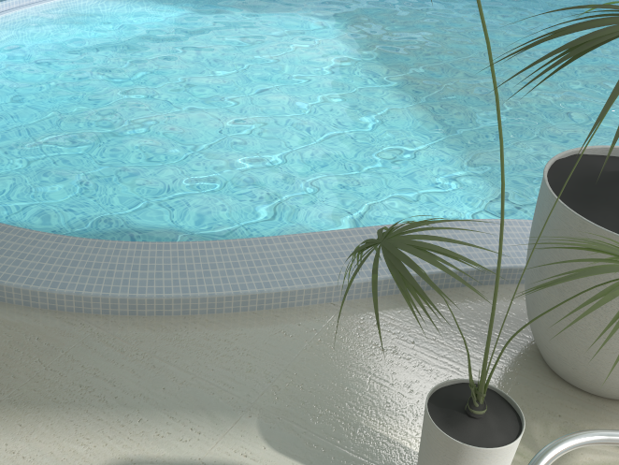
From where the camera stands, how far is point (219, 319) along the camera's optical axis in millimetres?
2869

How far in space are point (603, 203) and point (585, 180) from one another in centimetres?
14

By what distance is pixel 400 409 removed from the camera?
2587 mm

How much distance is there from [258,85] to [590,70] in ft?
8.24

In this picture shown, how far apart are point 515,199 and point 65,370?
262cm

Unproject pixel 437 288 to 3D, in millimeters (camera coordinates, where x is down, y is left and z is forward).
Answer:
(124, -281, 1863)

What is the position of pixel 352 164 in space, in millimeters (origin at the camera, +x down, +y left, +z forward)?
(-373, -235, 4541)

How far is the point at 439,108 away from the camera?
531 centimetres

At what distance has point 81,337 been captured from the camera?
272 centimetres

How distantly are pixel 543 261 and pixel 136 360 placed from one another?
1.31 metres

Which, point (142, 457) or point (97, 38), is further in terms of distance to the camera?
point (97, 38)

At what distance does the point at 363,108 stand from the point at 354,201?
3.96ft

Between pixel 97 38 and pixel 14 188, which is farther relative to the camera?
pixel 97 38

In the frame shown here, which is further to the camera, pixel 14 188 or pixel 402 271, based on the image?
pixel 14 188

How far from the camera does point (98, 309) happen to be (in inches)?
111

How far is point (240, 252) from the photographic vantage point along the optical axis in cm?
309

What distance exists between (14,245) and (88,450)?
99cm

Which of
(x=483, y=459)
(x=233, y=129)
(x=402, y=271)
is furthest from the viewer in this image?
(x=233, y=129)

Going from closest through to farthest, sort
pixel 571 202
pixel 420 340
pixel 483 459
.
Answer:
1. pixel 483 459
2. pixel 571 202
3. pixel 420 340

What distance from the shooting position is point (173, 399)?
2.52 m

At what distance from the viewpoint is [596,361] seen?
2.57m

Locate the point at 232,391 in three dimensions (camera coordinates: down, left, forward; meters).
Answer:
(0.49, 0.24, 2.58)

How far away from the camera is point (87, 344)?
2.69 m
